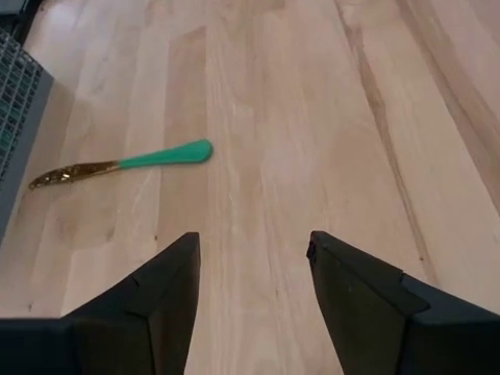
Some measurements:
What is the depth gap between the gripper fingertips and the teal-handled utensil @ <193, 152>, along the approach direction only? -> 20.1 cm
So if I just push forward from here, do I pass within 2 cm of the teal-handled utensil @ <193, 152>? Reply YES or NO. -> NO
